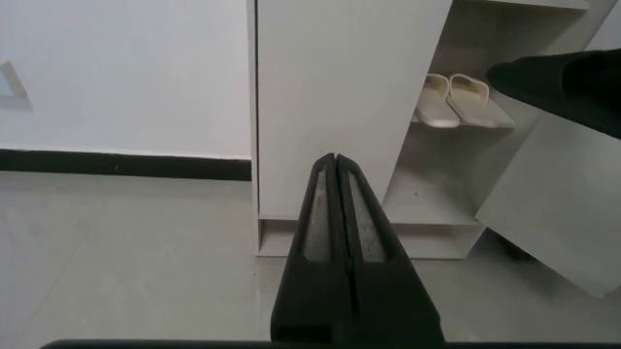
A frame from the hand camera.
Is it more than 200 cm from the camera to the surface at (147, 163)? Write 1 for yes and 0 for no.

0

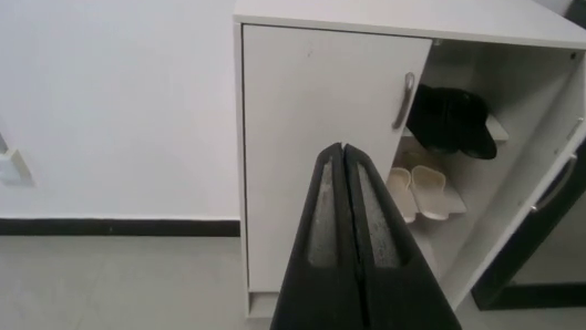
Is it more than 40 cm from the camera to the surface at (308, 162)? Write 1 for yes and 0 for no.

1

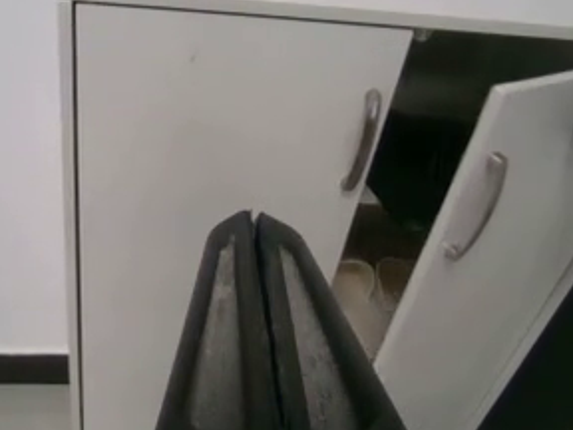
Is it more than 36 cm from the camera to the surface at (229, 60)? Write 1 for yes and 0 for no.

1

